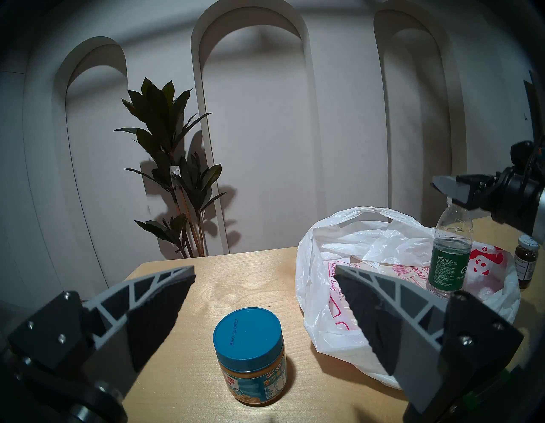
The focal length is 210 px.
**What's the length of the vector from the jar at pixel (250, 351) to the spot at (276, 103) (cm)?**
162.9cm

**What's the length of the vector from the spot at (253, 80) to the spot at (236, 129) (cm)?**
38.5cm

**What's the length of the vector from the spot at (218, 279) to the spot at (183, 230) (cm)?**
100.9cm

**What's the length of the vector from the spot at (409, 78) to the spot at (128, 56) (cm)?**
218.5cm

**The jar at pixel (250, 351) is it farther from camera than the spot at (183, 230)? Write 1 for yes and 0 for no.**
0

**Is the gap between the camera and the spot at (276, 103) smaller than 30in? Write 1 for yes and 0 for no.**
0

